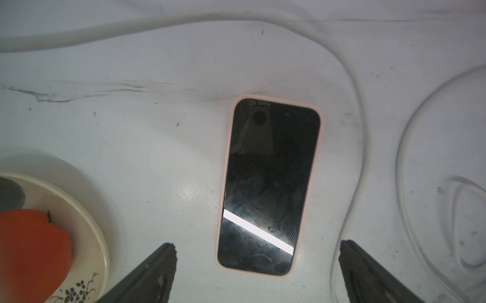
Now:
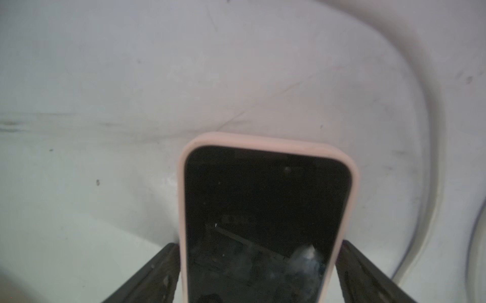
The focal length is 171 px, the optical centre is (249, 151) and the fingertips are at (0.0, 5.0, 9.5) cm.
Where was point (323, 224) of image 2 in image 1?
[306, 148]
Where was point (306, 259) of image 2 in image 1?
[297, 172]
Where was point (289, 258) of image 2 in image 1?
[287, 171]
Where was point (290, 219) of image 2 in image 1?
[287, 145]
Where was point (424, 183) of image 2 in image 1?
[363, 133]
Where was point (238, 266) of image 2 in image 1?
[257, 176]
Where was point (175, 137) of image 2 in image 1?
[227, 99]
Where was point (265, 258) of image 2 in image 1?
[273, 171]
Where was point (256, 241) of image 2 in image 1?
[267, 159]
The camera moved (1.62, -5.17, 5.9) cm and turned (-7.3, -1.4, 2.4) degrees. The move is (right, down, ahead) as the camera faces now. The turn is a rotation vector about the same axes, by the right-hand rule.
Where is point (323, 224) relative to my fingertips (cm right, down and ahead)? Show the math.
In image 1: (306, 148)
Lens distortion: small
Without the rotation = (306, 148) rotated by (7.3, 1.4, -2.4) degrees = (311, 123)
Parallax in y = 123 − 224 = -101 px
Pixels from centre = 123 − 151 = -28 px
Depth = (focal length × move down − pixels from centre × move ahead) ÷ parallax = (171 × (-5.17) − (-28) × 5.9) ÷ (-101) = (-884.07 − (-165.2)) ÷ (-101) = -718.87 ÷ (-101) = 7.1 cm
Right of the camera ≈ 3.1 cm
Down from the camera ≈ 2.8 cm
Offset = (right, down, depth) − fingertips = (3.1, 2.8, 7.1) − (0.0, 5.0, 9.5) = (3.1, -2.2, -2.4) cm
If I closed now, would that point be between the fingertips? no
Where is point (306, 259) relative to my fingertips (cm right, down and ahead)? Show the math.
In image 1: (297, 172)
Lens distortion: small
Without the rotation = (297, 172) rotated by (7.3, 1.4, -2.4) degrees = (302, 148)
Parallax in y = 148 − 259 = -111 px
Pixels from centre = 148 − 151 = -3 px
Depth = (focal length × move down − pixels from centre × move ahead) ÷ parallax = (171 × (-5.17) − (-3) × 5.9) ÷ (-111) = (-884.07 − (-17.7)) ÷ (-111) = -866.37 ÷ (-111) = 7.8 cm
Right of the camera ≈ 2.6 cm
Down from the camera ≈ 4.6 cm
Offset = (right, down, depth) − fingertips = (2.6, 4.6, 7.8) − (0.0, 5.0, 9.5) = (2.6, -0.4, -1.7) cm
If I closed now, would that point be between the fingertips? maybe
